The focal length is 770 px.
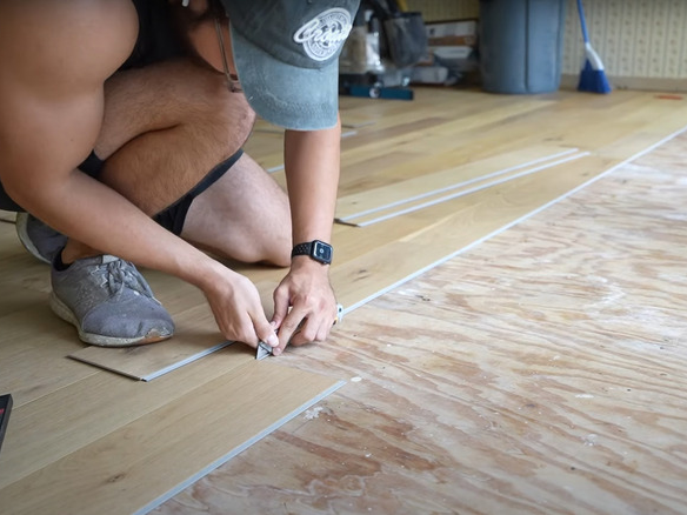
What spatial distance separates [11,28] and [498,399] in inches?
30.5

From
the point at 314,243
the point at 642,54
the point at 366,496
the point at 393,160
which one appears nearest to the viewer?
the point at 366,496

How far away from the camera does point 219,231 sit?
5.24ft

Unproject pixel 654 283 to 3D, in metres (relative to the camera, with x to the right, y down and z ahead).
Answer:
(0.60, 0.05, 1.47)

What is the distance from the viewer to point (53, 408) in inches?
42.1

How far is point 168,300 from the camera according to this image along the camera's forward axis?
147 cm

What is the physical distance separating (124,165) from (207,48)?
0.33 m

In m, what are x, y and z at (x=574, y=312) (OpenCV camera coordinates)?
(0.41, 0.10, 1.35)

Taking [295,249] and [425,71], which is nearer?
[295,249]

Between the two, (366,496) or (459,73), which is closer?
(366,496)

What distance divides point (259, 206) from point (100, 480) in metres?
0.81

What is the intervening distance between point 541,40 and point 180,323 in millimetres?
3876

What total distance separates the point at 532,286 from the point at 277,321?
0.54 metres

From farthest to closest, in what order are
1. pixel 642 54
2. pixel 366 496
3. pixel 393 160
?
pixel 642 54 > pixel 393 160 > pixel 366 496

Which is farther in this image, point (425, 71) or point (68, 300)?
point (425, 71)

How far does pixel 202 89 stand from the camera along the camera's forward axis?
1303 mm

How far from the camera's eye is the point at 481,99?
4.53 m

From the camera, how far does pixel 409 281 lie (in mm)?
1538

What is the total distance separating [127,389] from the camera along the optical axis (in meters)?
1.12

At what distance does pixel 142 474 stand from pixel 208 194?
802 mm

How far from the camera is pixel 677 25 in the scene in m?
4.56

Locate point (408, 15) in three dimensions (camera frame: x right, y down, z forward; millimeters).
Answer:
(386, -1426, 4523)

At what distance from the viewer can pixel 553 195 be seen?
2.17 metres
